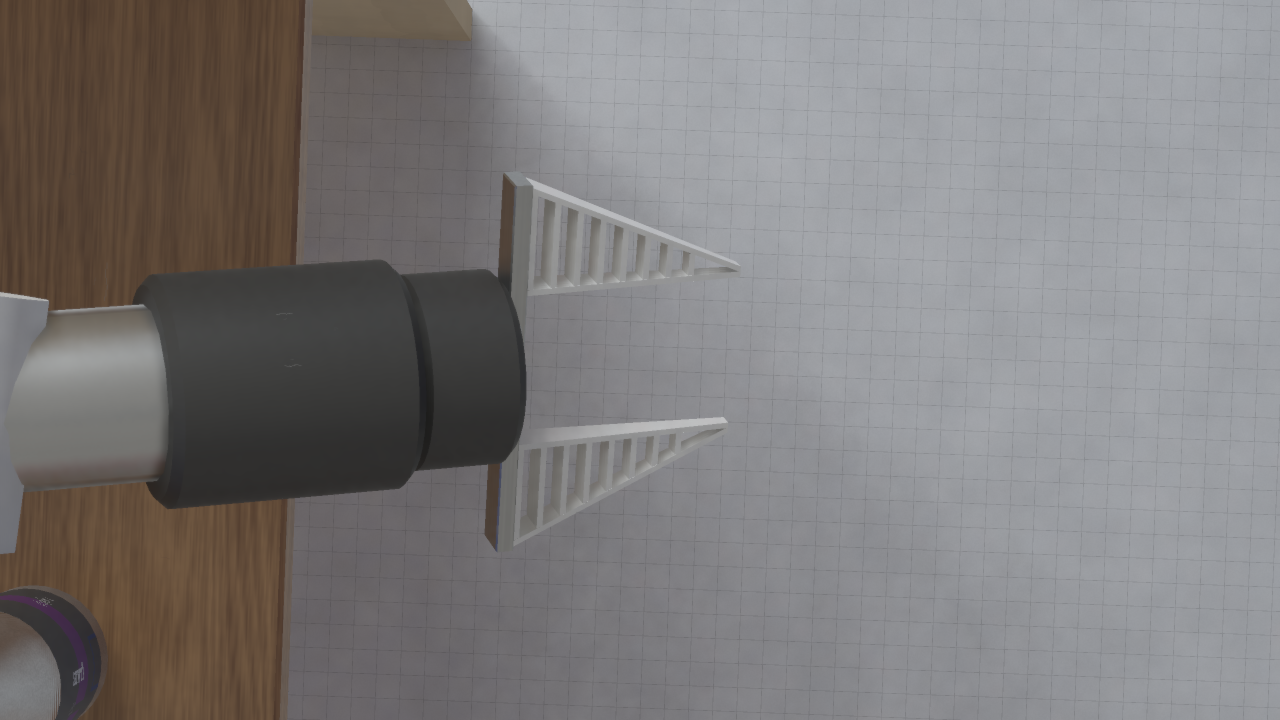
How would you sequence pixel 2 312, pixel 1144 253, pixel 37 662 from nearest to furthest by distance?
pixel 2 312, pixel 37 662, pixel 1144 253

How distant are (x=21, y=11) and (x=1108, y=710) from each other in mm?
1085

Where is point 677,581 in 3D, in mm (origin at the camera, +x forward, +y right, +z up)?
(2076, 24, -139)

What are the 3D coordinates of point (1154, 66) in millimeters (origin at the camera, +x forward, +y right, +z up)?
(2070, 323, 184)

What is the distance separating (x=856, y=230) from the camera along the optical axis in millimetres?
2072

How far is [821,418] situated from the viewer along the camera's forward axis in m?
2.07

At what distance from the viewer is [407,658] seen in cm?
207.7

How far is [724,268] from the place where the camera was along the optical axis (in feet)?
3.45

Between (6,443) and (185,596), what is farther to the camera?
(185,596)

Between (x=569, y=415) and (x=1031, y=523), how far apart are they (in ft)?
0.98

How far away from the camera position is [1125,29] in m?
2.07

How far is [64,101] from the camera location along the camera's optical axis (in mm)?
1188

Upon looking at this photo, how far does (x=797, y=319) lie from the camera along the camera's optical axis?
2.07 meters

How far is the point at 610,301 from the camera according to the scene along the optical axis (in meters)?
2.07

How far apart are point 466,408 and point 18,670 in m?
0.18

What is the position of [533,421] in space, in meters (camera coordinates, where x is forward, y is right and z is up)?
(2.075, -0.067, -0.039)

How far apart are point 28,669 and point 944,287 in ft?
3.56

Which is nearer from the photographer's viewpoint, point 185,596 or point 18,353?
point 18,353

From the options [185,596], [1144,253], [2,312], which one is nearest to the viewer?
[2,312]

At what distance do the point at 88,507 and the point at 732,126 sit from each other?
94.0cm

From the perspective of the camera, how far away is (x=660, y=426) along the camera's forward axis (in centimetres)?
106.3

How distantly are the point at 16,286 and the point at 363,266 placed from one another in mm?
228
